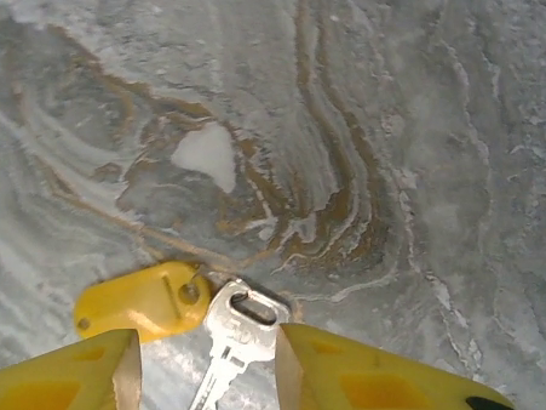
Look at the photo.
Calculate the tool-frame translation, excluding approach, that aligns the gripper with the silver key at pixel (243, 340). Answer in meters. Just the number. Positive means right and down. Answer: +0.01, +0.04
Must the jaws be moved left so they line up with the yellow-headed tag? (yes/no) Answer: yes
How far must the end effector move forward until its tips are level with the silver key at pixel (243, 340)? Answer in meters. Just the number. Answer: 0.04
